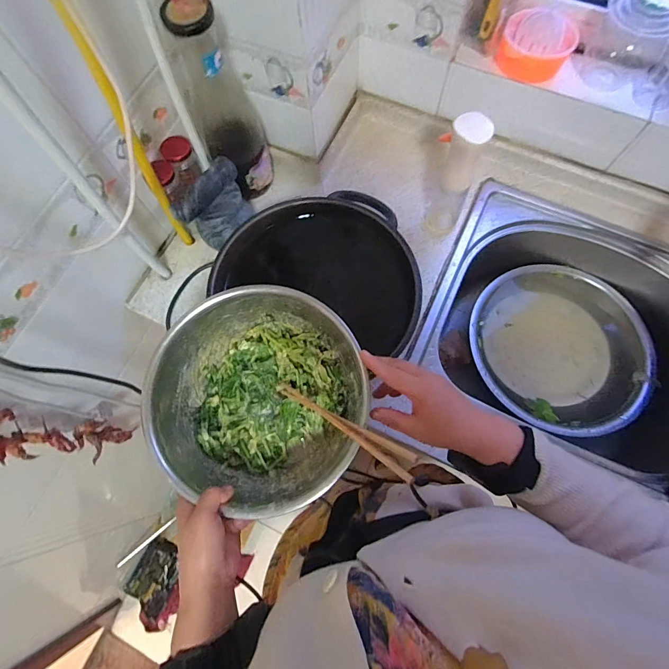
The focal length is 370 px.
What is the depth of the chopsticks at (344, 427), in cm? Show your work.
Endpoints: (283, 384), (414, 479)
Actual span ≈ 17.9 cm
Span in the image = √((414 − 283)² + (479 − 384)²) = 162 px
Depth = focal length × actual span / span in the image = 370 × 17.9 / 162 = 40.9 cm
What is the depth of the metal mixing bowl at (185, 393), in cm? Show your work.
Endpoints: (256, 285), (256, 520)
Actual span ≈ 29.0 cm
Span in the image = 520 − 285 = 235 px
Depth = focal length × actual span / span in the image = 370 × 29.0 / 235 = 45.7 cm
